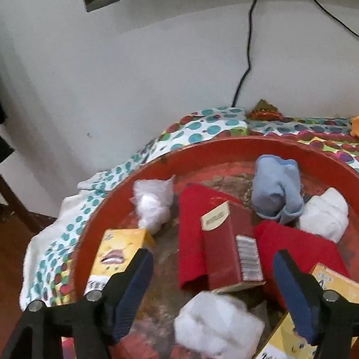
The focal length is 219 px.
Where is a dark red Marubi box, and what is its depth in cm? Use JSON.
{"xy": [230, 249], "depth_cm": 14.2}
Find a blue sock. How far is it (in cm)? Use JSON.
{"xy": [274, 189], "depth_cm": 19.2}
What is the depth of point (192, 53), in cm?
36.8
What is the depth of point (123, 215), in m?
0.267
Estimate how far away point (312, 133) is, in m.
0.342
